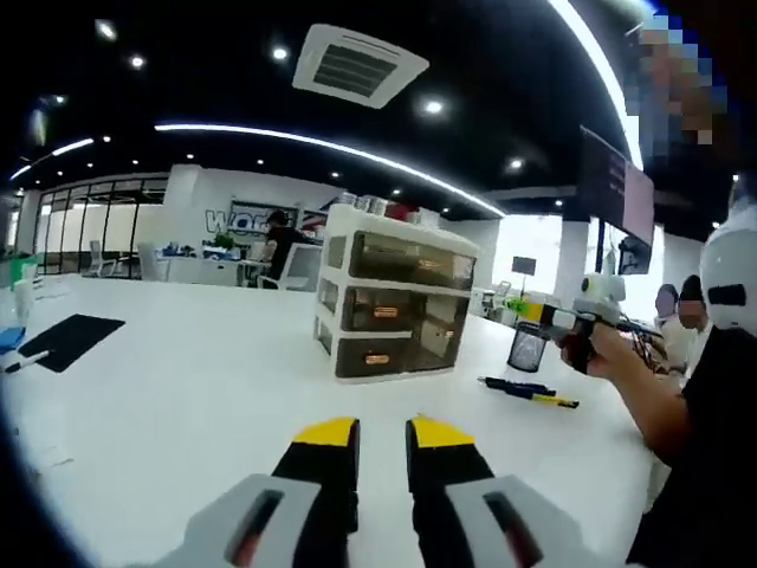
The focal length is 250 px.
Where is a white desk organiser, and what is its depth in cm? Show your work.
Location: (395, 278)
Opposite edges: (377, 380), (404, 223)
Span in pixels = sqrt((404 - 377)^2 + (380 - 223)^2) = 159 px
Actual span ≈ 22.9 cm
Depth = focal length * actual span / span in pixels = 250 * 22.9 / 159 = 36.0 cm
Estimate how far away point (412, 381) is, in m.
0.377
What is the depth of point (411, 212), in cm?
574.6
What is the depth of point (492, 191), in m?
4.403
